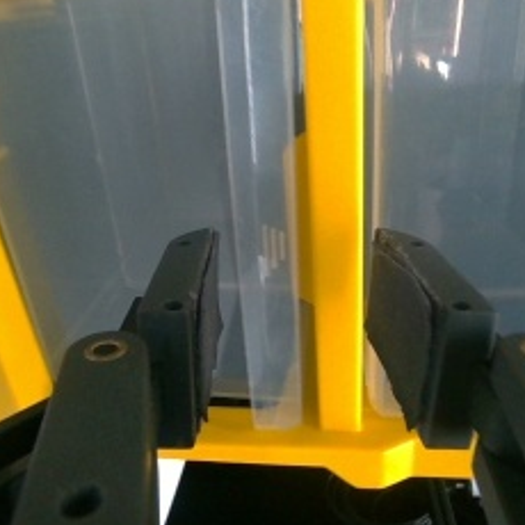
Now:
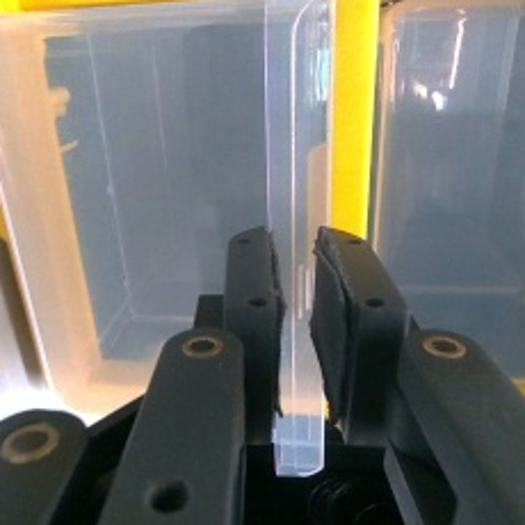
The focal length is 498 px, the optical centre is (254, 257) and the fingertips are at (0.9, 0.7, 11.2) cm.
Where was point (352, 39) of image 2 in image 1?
[329, 0]
